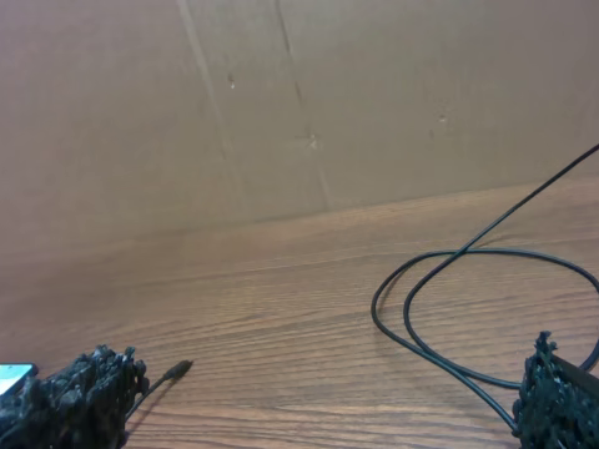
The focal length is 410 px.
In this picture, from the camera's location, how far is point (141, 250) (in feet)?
2.379

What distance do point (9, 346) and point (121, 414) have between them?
56.9 cm

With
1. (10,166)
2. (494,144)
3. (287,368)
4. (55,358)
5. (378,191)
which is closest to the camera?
(287,368)

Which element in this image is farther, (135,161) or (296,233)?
(135,161)

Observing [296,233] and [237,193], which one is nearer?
[296,233]

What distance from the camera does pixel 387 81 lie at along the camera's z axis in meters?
0.552

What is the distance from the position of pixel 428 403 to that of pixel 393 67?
0.429 meters

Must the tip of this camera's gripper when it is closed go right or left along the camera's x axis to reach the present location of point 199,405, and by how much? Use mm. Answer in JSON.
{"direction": "left", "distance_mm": 93}

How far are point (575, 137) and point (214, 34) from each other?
1.720ft

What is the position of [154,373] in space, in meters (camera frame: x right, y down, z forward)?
(-0.143, 0.148, 0.413)

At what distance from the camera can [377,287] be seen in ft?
1.429

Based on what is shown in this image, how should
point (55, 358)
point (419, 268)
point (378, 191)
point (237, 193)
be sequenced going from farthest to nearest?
point (237, 193) → point (378, 191) → point (55, 358) → point (419, 268)

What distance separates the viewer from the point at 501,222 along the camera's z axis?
1.576ft

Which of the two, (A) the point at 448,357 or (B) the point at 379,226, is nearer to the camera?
(A) the point at 448,357

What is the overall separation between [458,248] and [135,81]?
543 millimetres

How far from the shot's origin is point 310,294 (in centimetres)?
46.0

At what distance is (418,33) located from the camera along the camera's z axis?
1.692 ft

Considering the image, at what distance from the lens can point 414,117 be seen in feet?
1.845

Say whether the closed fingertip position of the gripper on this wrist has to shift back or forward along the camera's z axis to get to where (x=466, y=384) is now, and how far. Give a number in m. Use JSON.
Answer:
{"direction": "forward", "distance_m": 0.194}

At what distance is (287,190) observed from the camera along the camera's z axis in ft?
2.175

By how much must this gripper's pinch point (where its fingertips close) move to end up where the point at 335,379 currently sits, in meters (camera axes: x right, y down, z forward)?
(0.023, 0.095, 0.243)

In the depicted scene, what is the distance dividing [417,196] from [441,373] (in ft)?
1.138

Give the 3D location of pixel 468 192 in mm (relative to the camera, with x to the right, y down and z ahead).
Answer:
(250, -47, 579)

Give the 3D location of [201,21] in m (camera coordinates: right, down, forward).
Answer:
(-0.138, -0.289, 0.584)

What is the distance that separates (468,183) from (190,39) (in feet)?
1.507

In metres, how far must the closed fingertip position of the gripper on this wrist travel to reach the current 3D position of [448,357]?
0.265

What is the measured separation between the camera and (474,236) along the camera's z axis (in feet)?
1.545
